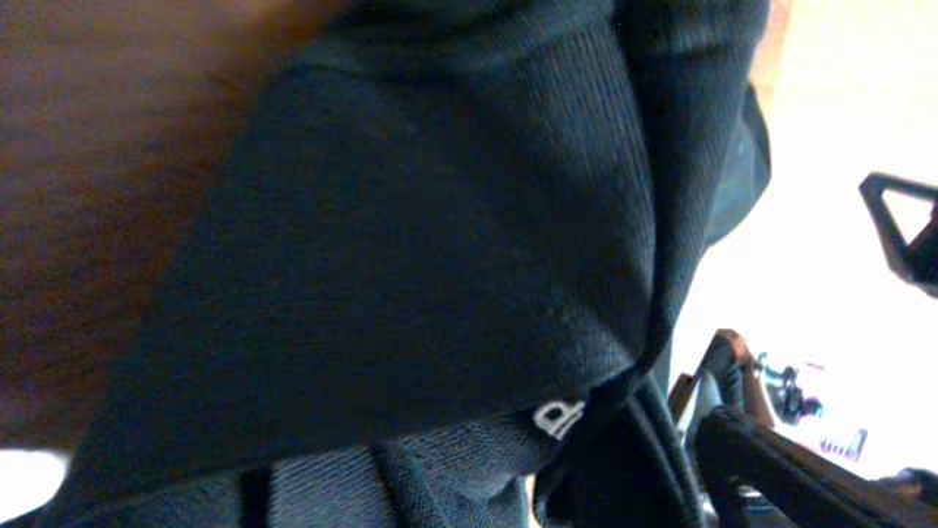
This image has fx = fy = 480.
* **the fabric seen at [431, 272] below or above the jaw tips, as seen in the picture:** above
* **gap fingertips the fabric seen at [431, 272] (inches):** 1.3
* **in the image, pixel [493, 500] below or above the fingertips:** below
